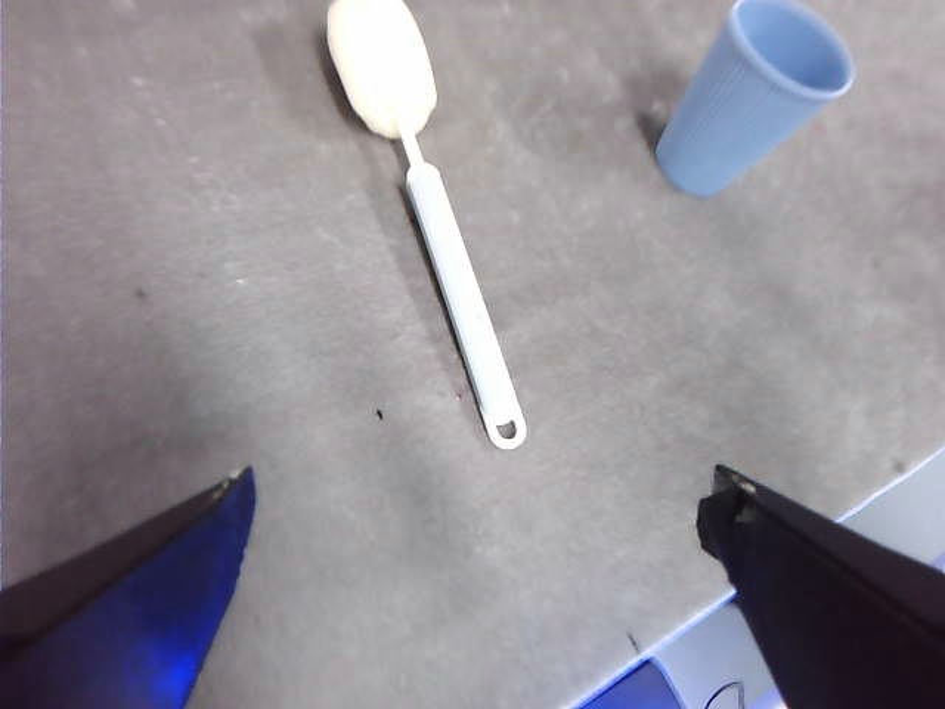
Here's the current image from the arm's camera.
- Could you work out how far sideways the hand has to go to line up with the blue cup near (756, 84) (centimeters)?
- 15.0 cm right.
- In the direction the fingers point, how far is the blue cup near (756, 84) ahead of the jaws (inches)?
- 11.7 in.
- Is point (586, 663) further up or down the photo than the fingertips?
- Down.
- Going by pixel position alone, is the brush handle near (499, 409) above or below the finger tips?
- Above.
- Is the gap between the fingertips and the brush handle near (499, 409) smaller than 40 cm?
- Yep.
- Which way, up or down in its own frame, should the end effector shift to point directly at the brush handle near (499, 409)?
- Down.
